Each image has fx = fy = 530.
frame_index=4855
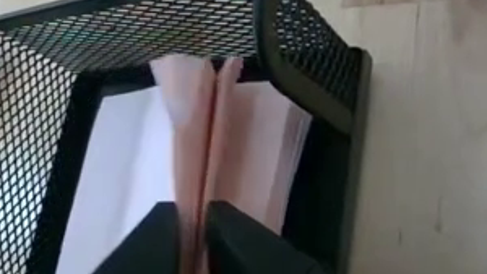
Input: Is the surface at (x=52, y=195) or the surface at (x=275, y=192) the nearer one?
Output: The surface at (x=275, y=192).
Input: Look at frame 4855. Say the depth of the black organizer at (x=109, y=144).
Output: 17.4 centimetres.
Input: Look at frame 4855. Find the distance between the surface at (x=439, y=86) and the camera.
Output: 13.8 centimetres.
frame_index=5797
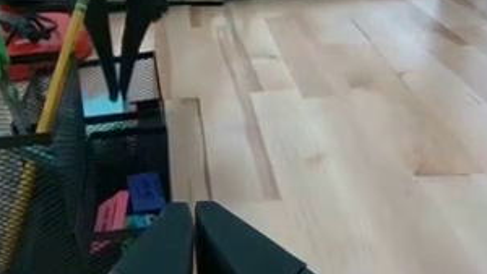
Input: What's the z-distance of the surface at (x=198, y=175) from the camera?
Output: 37.1 centimetres.
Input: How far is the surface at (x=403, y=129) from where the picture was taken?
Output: 42.2 centimetres.
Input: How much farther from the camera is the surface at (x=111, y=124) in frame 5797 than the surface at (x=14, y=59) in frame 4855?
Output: 19.8 centimetres.
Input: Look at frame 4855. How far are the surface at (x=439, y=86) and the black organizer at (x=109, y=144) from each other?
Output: 10.0 centimetres.
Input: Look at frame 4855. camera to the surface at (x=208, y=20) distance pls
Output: 12.5 centimetres.
